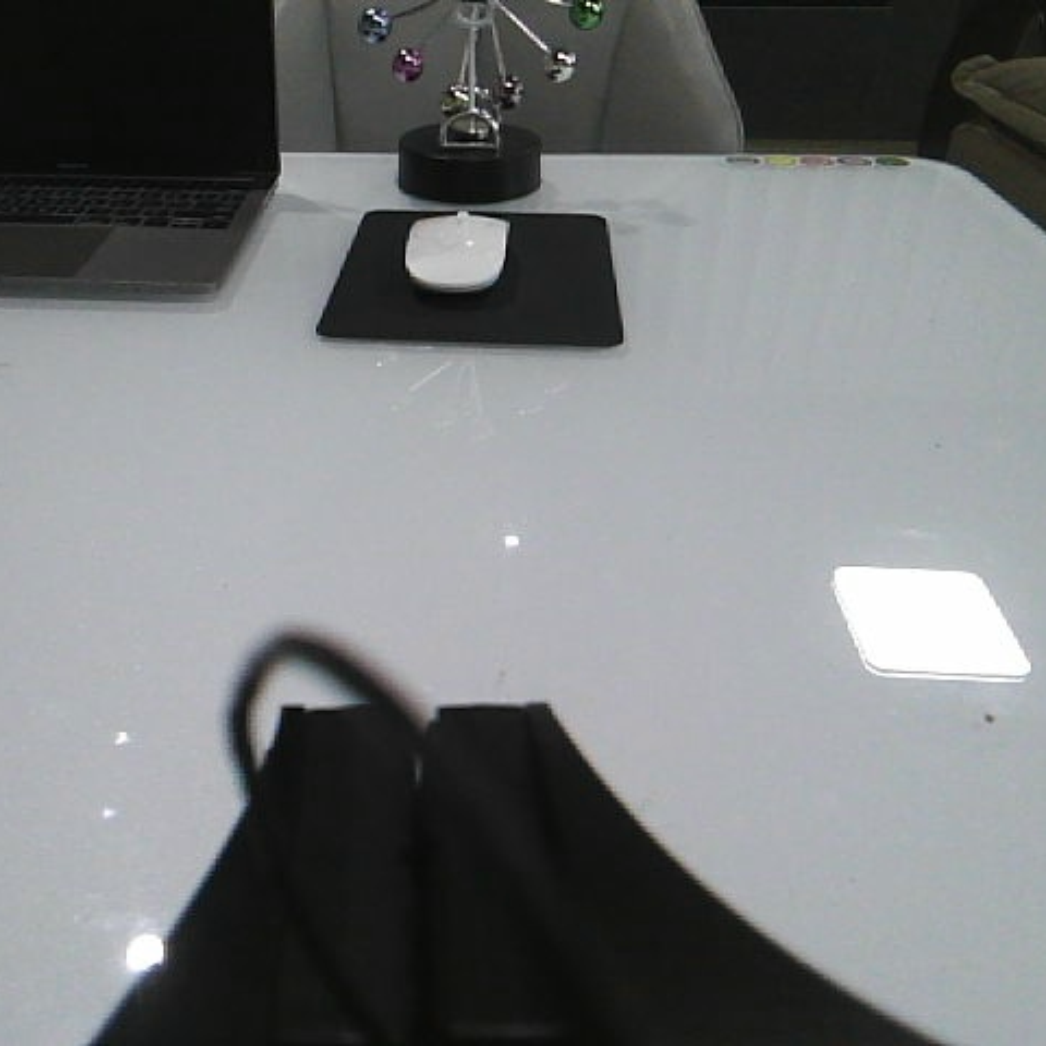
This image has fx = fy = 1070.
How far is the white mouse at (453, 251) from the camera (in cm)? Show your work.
True size ≈ 5.6 cm
Edges: (406, 251), (504, 251)
Size in the image = 504 - 406 = 98 px
Distance from the camera = focal length · true size / size in the image = 1070 · 5.6 / 98 = 61.1 cm
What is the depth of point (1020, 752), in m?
0.321
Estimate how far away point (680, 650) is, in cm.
36.0
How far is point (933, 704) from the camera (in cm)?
33.8
